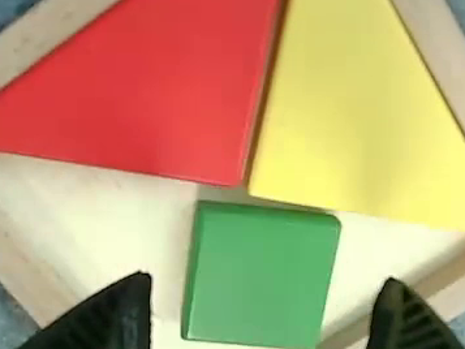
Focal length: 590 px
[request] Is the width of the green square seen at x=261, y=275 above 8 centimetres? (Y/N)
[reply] N
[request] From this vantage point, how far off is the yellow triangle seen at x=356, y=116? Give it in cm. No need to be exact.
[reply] 13 centimetres
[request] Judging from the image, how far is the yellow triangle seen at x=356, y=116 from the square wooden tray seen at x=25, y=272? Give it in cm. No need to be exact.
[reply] 9 centimetres
